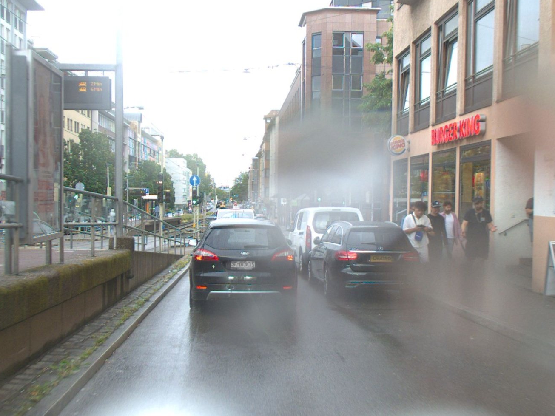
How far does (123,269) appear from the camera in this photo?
11.3 m

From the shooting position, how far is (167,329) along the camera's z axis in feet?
31.1

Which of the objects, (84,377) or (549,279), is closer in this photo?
(84,377)

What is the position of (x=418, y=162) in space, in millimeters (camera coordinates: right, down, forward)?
(4568, -1402, 22448)

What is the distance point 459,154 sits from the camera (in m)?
17.7

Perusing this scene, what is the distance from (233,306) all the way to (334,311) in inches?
110

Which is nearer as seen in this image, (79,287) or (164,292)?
(79,287)

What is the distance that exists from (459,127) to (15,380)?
13605 mm

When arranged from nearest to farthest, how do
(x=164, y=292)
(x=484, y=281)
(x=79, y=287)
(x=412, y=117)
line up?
(x=79, y=287)
(x=164, y=292)
(x=484, y=281)
(x=412, y=117)

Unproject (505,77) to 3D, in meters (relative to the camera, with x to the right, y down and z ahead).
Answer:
(4.91, -2.69, 15.01)

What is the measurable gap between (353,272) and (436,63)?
31.2 feet

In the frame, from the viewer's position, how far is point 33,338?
21.6ft

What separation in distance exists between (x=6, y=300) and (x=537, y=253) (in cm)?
1039

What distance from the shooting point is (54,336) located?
7.29 m

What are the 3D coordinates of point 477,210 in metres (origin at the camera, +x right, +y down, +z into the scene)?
(4.17, 0.06, 14.47)

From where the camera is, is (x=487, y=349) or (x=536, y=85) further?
(x=536, y=85)

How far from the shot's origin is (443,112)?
1936 cm

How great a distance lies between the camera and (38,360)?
6.59 meters

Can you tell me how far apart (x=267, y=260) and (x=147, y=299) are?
8.32 ft

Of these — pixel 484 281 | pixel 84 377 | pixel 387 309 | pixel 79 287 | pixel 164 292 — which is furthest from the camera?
pixel 484 281

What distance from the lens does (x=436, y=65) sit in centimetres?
2004

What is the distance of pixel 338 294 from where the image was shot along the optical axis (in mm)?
13149

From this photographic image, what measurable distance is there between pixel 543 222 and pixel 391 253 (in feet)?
9.37
